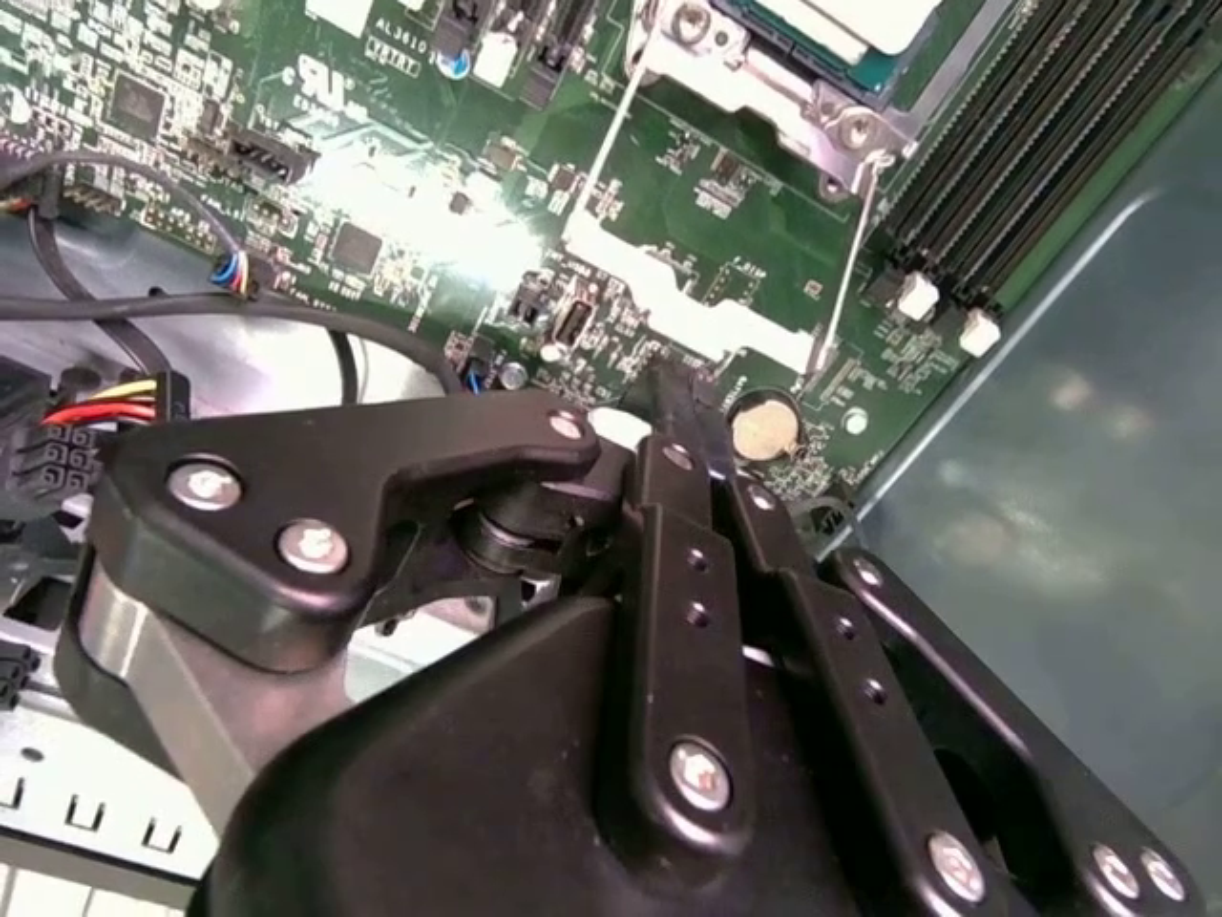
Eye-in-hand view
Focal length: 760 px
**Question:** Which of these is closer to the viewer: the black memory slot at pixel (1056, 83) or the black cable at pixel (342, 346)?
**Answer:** The black memory slot is nearer the lens.

